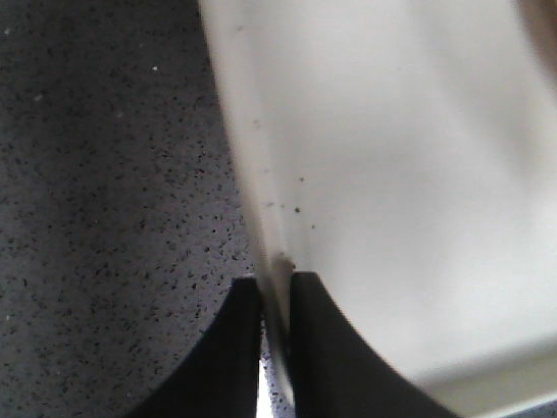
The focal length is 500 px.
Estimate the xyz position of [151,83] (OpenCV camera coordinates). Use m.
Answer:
(-0.057, -0.056, 0.222)

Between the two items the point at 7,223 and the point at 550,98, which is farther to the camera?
the point at 7,223

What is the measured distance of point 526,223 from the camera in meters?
0.15

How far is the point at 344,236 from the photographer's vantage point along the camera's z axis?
13.0cm

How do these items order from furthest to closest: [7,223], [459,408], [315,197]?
1. [7,223]
2. [459,408]
3. [315,197]

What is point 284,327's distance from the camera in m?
0.15

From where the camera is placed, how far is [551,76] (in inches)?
5.77

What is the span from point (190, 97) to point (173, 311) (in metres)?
0.10

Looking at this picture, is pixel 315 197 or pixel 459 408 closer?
pixel 315 197

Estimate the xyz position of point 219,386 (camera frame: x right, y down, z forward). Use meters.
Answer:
(-0.008, 0.025, 0.074)

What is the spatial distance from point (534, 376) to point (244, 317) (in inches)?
4.51

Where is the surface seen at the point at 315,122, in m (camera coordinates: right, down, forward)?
(0.009, -0.022, 0.128)

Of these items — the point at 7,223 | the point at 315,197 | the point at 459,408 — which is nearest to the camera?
the point at 315,197

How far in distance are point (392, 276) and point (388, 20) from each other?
68 millimetres

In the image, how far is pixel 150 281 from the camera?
228mm

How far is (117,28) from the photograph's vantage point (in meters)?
0.22

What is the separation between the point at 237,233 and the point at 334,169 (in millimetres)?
111

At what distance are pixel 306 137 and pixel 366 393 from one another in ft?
0.23

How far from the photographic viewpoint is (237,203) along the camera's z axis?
9.02 inches

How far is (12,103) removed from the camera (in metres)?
0.22

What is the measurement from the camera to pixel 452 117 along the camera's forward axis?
0.14m

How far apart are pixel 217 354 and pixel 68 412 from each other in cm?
17.9

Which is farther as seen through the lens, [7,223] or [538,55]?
[7,223]
